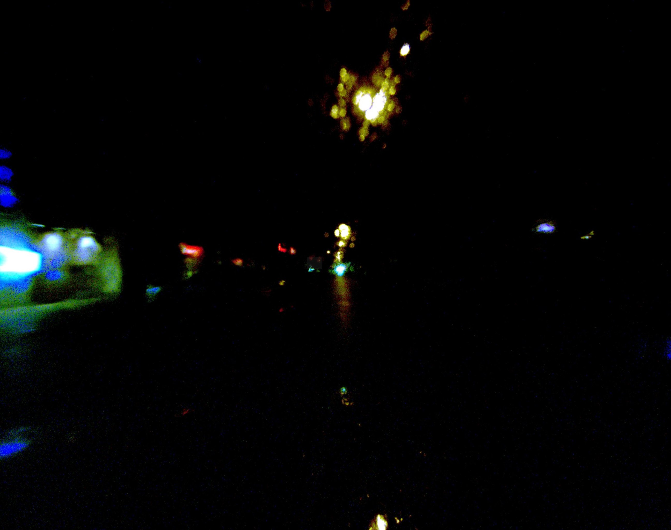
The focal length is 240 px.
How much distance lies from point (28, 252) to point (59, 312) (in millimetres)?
2744

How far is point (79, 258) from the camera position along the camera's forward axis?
380 inches

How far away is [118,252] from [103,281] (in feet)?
4.72

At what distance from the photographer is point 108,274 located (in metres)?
10.6

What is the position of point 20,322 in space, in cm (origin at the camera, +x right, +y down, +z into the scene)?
(-866, 151, 644)

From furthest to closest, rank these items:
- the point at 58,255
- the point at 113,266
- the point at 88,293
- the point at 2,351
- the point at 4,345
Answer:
the point at 113,266 > the point at 88,293 > the point at 58,255 > the point at 4,345 > the point at 2,351

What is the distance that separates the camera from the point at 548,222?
10.2m

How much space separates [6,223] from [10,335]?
441 cm

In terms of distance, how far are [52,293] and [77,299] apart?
0.92 m

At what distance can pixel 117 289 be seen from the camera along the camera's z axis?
35.0ft

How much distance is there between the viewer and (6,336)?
5330 millimetres

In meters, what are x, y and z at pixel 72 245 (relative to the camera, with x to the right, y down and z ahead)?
(-10.52, -0.89, 9.38)

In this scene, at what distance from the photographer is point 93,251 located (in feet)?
33.7

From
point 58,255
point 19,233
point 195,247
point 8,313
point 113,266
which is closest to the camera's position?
point 8,313

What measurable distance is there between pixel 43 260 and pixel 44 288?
100cm

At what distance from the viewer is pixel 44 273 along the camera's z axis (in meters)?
8.51

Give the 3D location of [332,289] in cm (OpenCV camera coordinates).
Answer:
(-30, 161, 1736)

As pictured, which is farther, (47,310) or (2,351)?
(47,310)

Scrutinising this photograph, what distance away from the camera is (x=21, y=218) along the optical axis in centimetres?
796

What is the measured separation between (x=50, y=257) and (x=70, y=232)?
1.09 meters

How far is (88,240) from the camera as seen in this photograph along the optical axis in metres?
10.0

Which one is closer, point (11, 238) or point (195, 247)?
point (11, 238)
